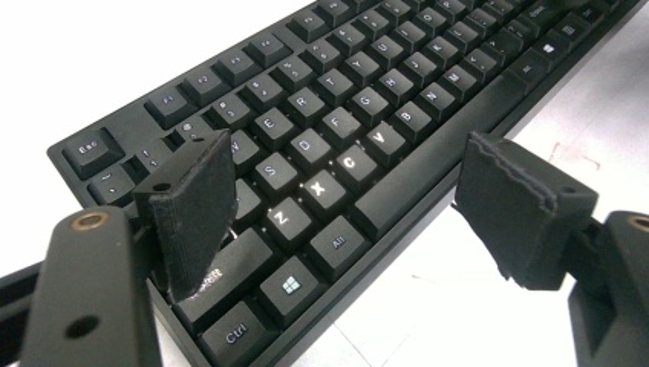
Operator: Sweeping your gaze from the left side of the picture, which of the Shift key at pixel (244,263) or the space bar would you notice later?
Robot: the space bar
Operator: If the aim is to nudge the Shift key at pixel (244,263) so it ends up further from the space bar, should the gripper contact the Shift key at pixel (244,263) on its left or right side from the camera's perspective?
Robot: right
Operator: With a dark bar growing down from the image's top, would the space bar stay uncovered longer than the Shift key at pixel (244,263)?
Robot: no
